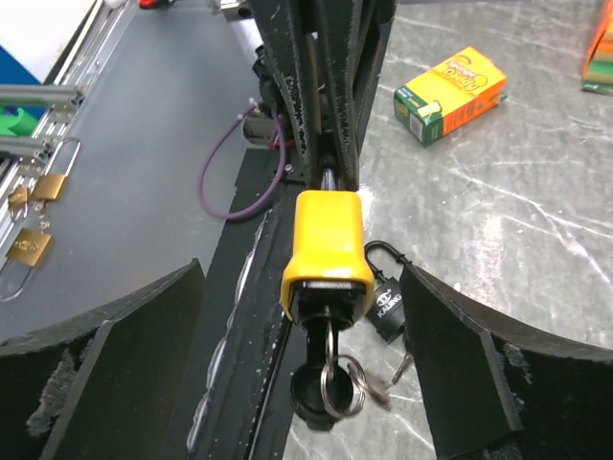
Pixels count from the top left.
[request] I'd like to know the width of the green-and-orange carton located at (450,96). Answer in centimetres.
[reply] roughly 8.4cm
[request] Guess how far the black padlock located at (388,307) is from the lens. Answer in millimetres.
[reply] roughly 397mm
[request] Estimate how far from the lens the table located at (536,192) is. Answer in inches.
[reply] roughly 17.2in
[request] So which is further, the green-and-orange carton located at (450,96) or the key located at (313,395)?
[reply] the green-and-orange carton
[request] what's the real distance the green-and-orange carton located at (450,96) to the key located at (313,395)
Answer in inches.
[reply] roughly 17.4in
